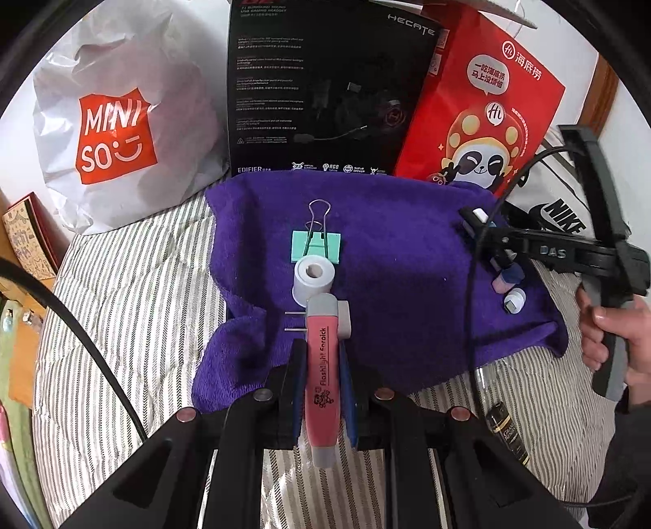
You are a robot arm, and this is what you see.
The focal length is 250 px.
In this picture, how far from the camera is the spot at (461, 146)?
A. 145mm
B. 247mm
C. 50mm
D. 85mm
B. 247mm
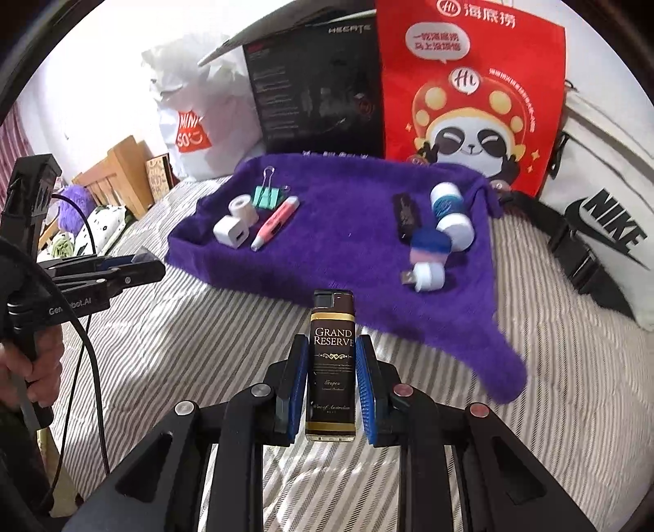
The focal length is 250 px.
In this picture, how far from the camera is the spot at (162, 403)?
A. 724mm
B. 164mm
C. 344mm
B. 164mm
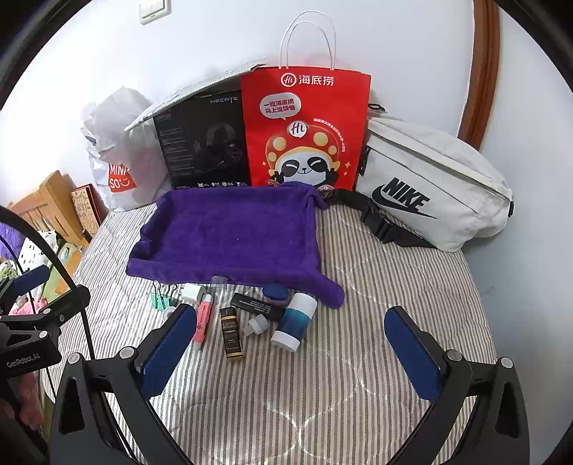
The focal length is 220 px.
In this picture, how far from the camera is the spot at (377, 300)?
A. 160mm
B. 316mm
B. 316mm
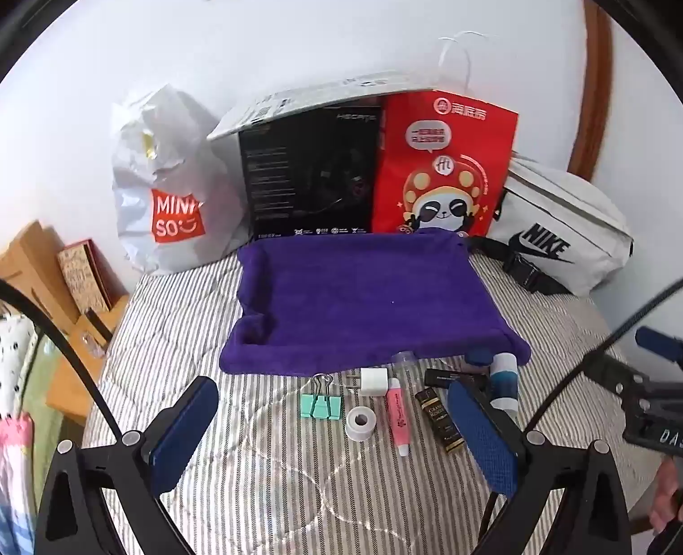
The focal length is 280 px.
In this picture, how far from the camera is the spot at (392, 410)?
A. 141mm
B. 260mm
B. 260mm
